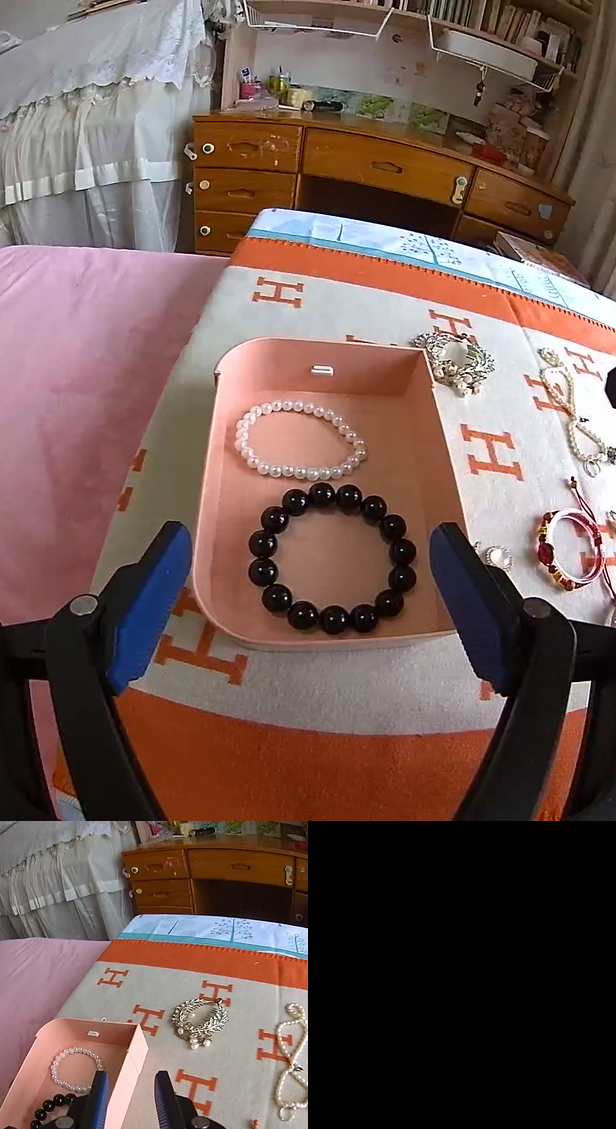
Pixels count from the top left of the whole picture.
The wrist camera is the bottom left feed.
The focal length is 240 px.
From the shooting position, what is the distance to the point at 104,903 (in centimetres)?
126.3

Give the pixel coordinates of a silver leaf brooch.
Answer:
(201, 1021)

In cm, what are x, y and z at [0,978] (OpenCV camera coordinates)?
(-57.3, -0.7, 75.4)

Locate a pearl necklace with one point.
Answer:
(289, 1059)

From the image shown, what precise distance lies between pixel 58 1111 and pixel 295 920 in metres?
1.152

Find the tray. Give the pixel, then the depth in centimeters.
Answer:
(134, 1059), 23.2 centimeters

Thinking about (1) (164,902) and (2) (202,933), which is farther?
(1) (164,902)

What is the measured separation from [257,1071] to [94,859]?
4.071 ft

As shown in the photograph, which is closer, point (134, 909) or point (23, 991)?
point (23, 991)

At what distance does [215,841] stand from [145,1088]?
1.143 meters

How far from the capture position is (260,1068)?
226 mm

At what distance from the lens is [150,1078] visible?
24.3 cm

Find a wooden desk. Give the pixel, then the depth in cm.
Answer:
(241, 863), 91.6 cm

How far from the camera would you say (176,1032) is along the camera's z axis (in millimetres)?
285

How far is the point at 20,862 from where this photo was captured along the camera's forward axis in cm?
135.7

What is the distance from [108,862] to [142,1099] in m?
1.256

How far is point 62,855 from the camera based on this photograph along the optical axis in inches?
46.56

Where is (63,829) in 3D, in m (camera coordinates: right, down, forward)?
(-0.501, -0.906, 1.150)

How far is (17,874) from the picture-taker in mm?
1388

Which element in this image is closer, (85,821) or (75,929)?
(85,821)

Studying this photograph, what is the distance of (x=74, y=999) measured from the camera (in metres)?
0.372
